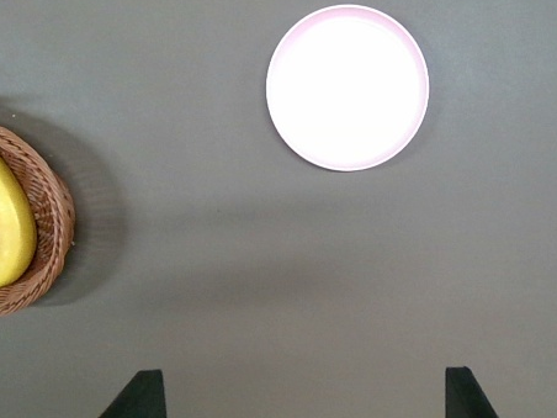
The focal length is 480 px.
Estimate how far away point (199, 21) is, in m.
0.589
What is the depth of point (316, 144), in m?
0.598
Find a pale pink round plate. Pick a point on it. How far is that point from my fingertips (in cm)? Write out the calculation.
Where the fingertips would meet: at (305, 376), depth ≈ 16.4 cm
Pale pink round plate: at (349, 89), depth ≈ 59.0 cm
Forward = object depth - fingertip depth = 59.0 - 16.4 = 42.6 cm
Right of the fingertips ≈ 2.6 cm
Down from the fingertips ≈ -20.0 cm
Distance = √(forward² + right² + down²) = √(42.6² + 2.6² + (-20.0)²) = 47.1 cm
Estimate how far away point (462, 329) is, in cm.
64.5
